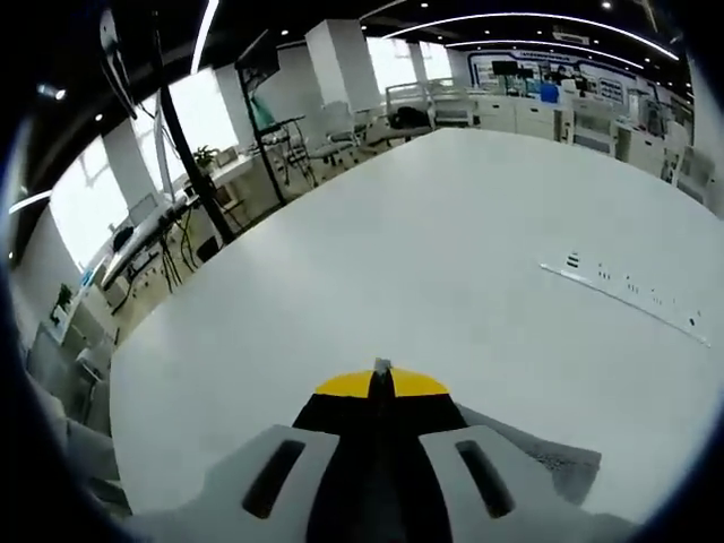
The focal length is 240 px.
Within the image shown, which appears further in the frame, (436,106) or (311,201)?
(436,106)

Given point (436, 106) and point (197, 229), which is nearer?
point (197, 229)

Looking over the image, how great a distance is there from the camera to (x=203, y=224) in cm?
181.5

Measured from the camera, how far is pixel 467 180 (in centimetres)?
37.8

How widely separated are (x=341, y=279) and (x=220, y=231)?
0.529 m

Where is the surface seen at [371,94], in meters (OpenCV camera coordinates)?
(-0.062, -2.952, 3.413)

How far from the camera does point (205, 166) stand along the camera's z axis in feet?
6.808

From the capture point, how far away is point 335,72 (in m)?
2.980

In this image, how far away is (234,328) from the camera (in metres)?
0.233

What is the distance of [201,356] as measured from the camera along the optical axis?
0.207 meters

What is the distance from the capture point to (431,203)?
34.0 centimetres

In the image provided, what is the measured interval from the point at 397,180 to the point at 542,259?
0.993 feet

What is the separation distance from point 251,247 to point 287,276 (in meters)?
0.141

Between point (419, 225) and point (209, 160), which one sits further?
point (209, 160)

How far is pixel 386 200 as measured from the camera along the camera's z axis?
0.375m

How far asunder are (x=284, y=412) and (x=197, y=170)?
601 mm

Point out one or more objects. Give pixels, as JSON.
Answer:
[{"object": "power strip", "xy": [628, 289]}]

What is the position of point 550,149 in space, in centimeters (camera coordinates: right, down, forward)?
(46.4, -30.4, 45.6)
